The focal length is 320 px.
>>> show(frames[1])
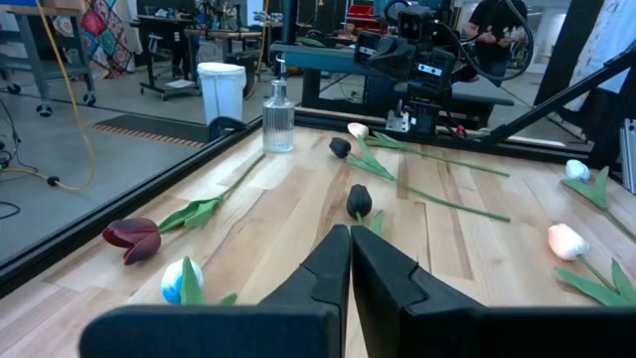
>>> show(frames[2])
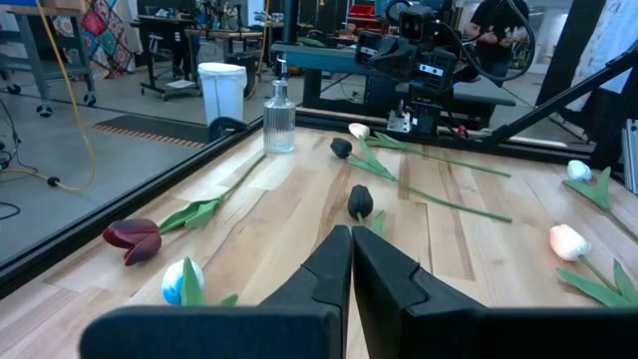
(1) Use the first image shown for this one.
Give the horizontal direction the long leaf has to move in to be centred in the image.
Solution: left
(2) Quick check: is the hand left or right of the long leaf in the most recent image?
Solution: left
